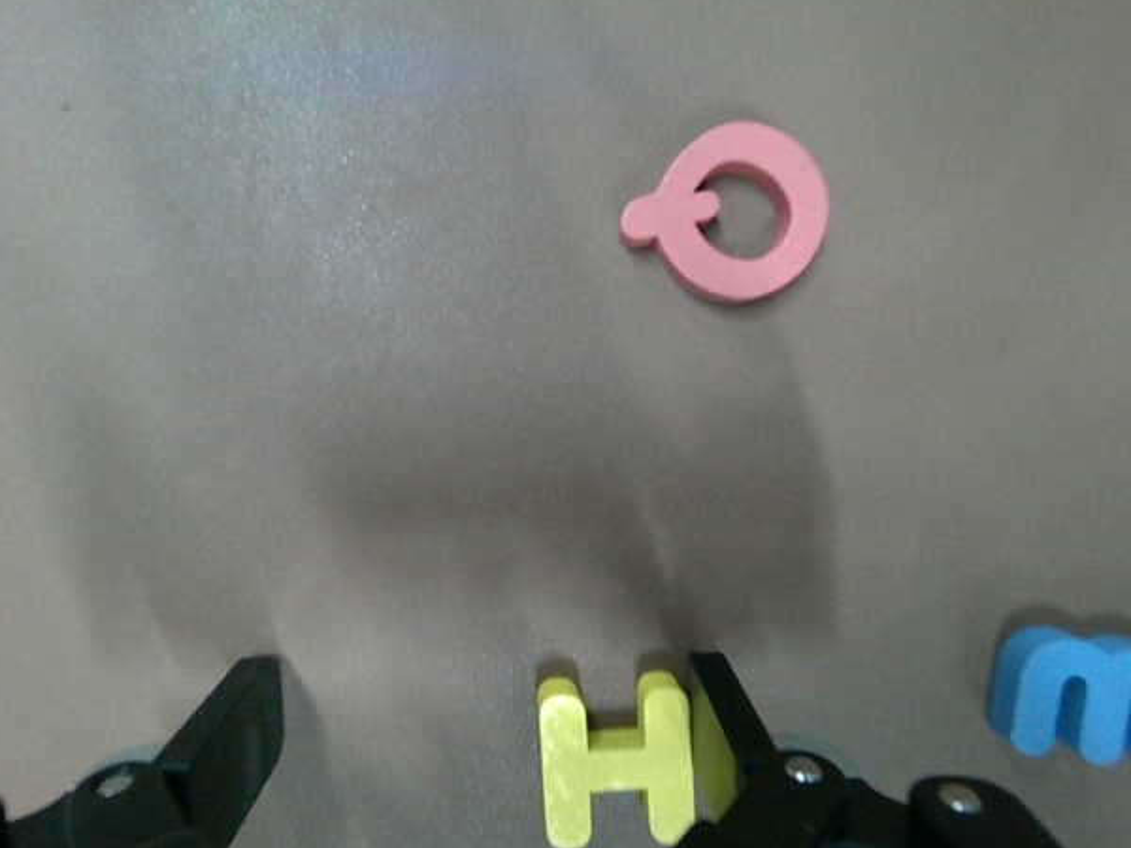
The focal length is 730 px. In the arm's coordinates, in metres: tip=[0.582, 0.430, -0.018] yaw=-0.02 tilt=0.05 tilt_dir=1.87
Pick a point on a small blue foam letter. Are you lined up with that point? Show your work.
Small blue foam letter: at (1062, 684)
Going straight down, the gripper lands at: (483, 666)
Gap right in the picture ≈ 0.114 m
Gap up in the picture ≈ 0.004 m
Picture right, in the arm's axes = (cos(yaw), sin(yaw)) = (cos(-0.02), sin(-0.02)) = (1.000, -0.020)
Picture up, in the arm's axes = (-sin(yaw), cos(yaw)) = (0.020, 1.000)
Move = gap right * picture right + gap up * picture up = 0.114 * (1.000, -0.020) + 0.004 * (0.020, 1.000) = (0.114, 0.002) m
New position = tip + move = (0.582, 0.430) + (0.114, 0.002) = (0.696, 0.432) m
Distance to move = sqrt(0.114^2 + 0.002^2) = 0.114 m
Lined up (within 0.02 m)? 0.114 >= 0.02, so no
